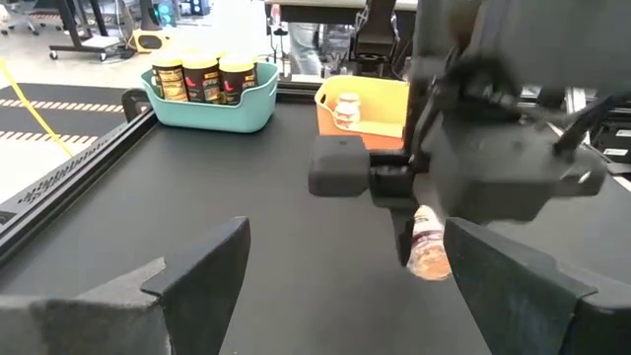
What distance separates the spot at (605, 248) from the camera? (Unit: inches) approximately 13.5 inches
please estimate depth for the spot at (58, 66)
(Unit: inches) approximately 129.7 inches
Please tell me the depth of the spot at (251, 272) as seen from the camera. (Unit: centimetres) approximately 29.8 centimetres
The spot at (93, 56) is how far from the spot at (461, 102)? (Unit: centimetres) approximately 456.3 centimetres
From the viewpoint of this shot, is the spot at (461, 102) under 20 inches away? yes
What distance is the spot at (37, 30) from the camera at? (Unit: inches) approximately 168.5 inches
